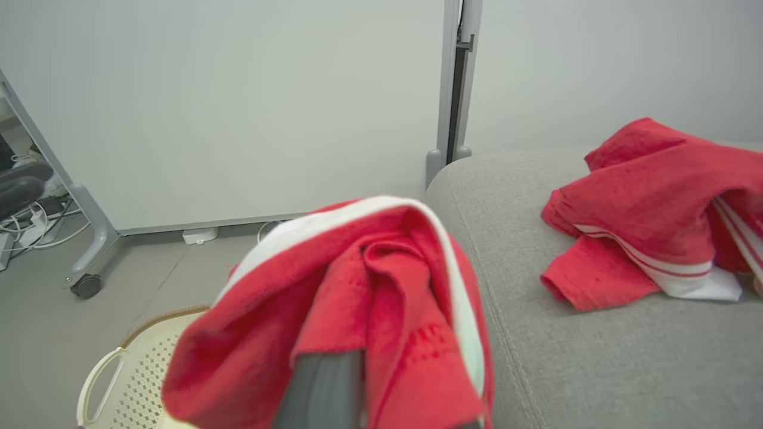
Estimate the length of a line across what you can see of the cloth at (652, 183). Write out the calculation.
True size ~ 14.2 cm
Opposite edges: (652, 120), (652, 292)
Size in the image = 292 - 120 = 172 px
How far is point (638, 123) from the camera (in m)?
0.240
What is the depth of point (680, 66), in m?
0.650
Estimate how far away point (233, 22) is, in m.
0.563
